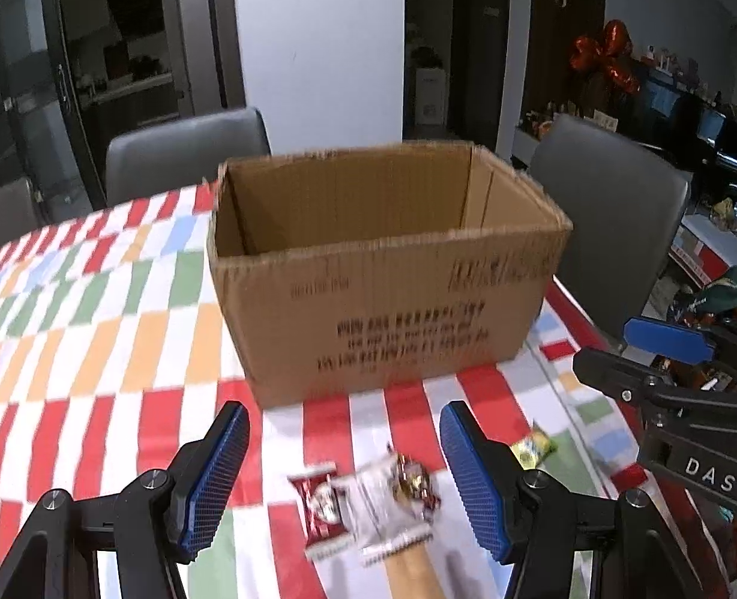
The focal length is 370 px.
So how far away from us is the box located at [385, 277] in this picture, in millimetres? 206 millimetres
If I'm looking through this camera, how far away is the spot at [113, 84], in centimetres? 242.8 centimetres
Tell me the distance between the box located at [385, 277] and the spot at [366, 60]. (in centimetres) 126.6 centimetres
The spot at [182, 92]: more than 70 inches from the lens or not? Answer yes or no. no
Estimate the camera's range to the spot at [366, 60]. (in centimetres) 114.0 centimetres
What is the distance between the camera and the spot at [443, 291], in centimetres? 22.4 centimetres
